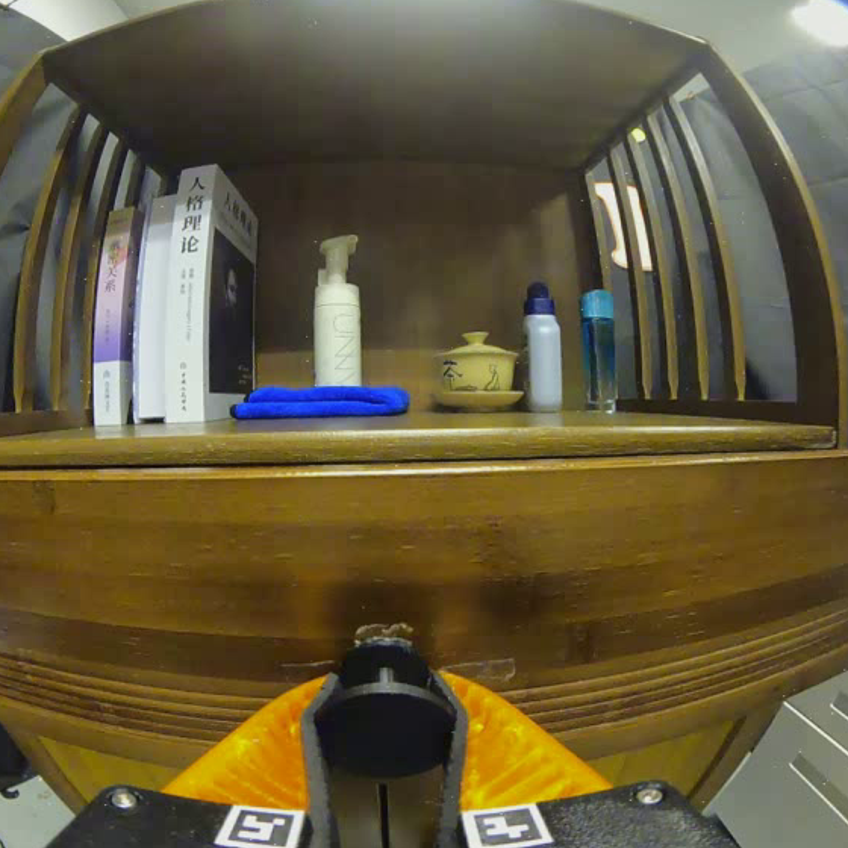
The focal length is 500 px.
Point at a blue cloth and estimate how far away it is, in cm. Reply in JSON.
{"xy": [280, 403], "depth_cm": 39.4}
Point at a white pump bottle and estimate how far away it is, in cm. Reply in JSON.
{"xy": [333, 320], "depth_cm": 42.6}
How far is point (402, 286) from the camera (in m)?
0.523
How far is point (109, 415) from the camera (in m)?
0.387
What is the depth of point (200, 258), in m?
0.350
